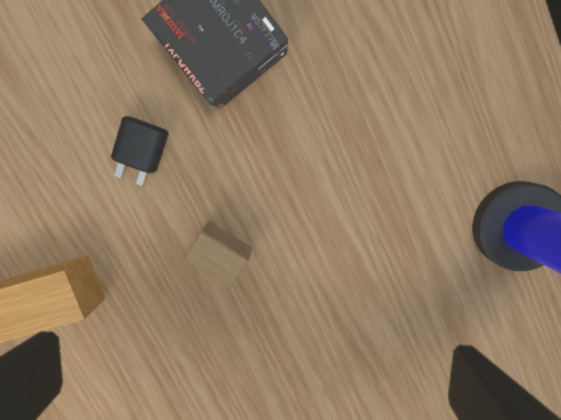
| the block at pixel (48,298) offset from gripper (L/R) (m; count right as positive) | -0.215 |
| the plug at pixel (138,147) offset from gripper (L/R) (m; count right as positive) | -0.130 |
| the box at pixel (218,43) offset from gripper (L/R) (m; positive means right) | -0.046 |
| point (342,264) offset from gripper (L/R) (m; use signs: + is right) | 0.067 |
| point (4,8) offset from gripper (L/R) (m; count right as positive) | -0.256 |
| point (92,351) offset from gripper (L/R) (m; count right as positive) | -0.203 |
